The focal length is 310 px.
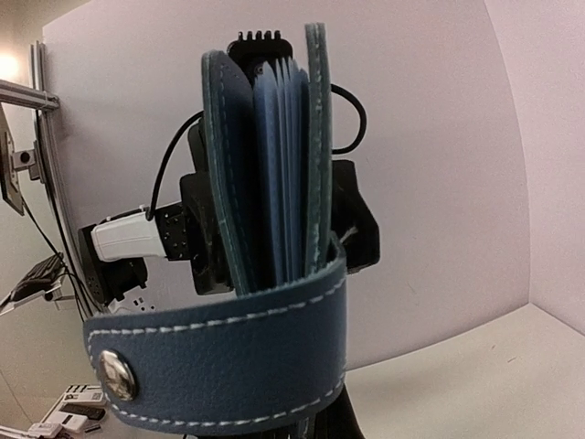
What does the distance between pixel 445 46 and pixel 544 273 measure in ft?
1.949

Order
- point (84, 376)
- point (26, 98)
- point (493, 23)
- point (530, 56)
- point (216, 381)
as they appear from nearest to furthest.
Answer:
point (216, 381) → point (26, 98) → point (530, 56) → point (493, 23) → point (84, 376)

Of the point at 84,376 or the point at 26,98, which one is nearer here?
the point at 26,98

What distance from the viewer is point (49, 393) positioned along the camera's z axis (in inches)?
39.36

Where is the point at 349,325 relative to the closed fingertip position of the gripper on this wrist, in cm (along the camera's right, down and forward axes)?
(13.8, 17.5, 55.2)

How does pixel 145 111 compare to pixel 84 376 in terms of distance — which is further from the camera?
pixel 84 376

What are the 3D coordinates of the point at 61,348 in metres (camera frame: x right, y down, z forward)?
(-0.865, 0.497, 0.930)

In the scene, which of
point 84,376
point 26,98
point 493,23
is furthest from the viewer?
point 84,376

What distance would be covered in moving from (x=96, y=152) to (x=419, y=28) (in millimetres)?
738

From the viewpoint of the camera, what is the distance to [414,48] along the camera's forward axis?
0.560 m

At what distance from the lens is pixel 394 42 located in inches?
21.90

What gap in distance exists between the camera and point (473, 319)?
25.87 inches

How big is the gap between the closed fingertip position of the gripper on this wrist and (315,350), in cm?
4.8

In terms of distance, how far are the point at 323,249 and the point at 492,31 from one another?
842mm

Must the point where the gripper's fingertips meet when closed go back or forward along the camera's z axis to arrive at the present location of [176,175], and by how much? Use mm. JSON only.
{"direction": "forward", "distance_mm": 487}

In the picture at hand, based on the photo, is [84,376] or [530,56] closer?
[530,56]

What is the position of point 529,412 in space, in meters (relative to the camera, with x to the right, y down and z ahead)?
(0.411, 0.325, 0.348)

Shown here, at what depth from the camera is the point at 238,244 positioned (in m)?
0.061

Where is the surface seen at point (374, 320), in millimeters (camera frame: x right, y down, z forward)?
(193, 219, 646)

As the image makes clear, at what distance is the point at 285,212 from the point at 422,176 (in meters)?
0.615

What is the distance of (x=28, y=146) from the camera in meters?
0.550

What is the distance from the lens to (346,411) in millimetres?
67

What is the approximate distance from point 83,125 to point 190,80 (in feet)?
0.842

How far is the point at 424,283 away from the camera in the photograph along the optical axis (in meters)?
0.636

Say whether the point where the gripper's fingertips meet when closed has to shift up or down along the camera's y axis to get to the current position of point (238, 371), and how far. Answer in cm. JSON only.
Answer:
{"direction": "up", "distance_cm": 2.6}

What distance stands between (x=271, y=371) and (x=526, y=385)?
2.090ft

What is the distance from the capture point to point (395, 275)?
0.631 metres
